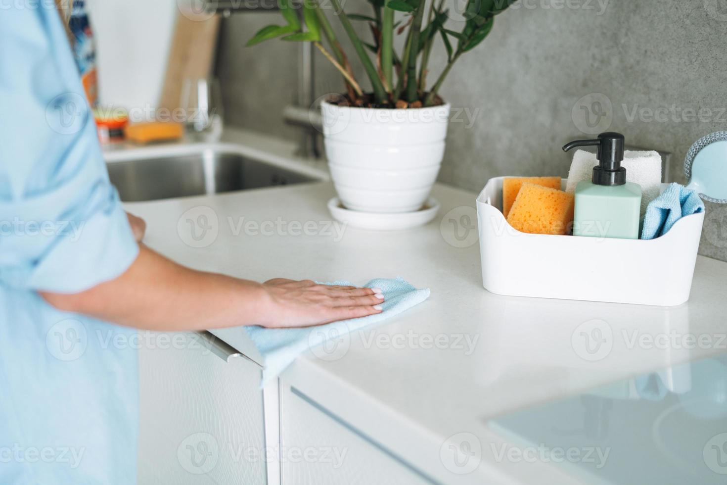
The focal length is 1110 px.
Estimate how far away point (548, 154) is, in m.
1.741
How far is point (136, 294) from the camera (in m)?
1.136
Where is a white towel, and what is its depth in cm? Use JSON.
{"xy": [634, 171], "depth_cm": 139.2}
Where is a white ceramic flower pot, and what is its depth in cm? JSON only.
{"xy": [385, 154], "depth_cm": 161.7}
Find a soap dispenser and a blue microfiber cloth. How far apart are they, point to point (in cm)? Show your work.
Soap dispenser: at (607, 193), depth ≈ 132.2 cm
Blue microfiber cloth: at (315, 336), depth ≈ 124.1 cm
Difference across the image ≈ 38.2 cm
Depth difference = 132.2 - 124.1 = 8.1 cm
Total distance = sqrt(difference across the image^2 + depth difference^2) = sqrt(38.2^2 + 8.1^2) = 39.0 cm
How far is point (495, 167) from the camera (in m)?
1.863
